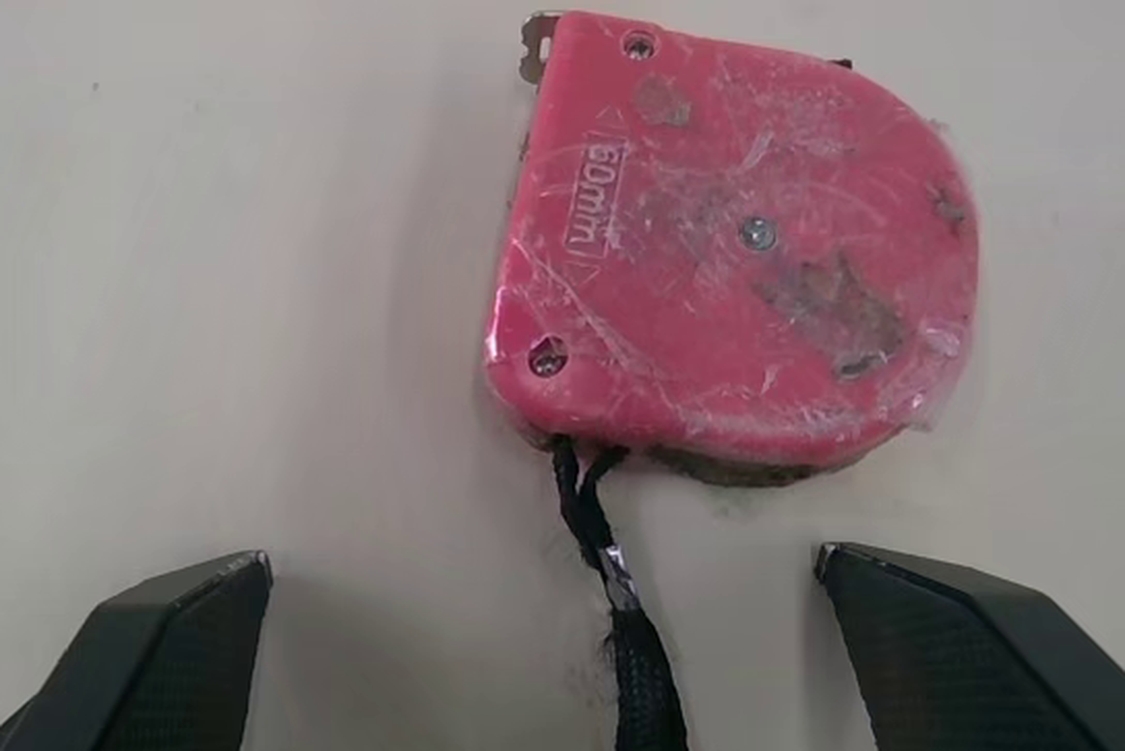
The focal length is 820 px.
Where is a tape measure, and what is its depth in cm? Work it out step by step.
Pixel: (733, 272)
Edges: (511, 214), (975, 297)
Size in the image = √((975 − 511)² + (297 − 214)²) = 471 px
Real size ≈ 5.8 cm
Distance = focal length × real size / size in the image = 820 × 5.8 / 471 = 10.1 cm
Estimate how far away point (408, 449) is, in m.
0.111
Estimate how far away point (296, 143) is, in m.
0.127
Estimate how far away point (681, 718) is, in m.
0.100
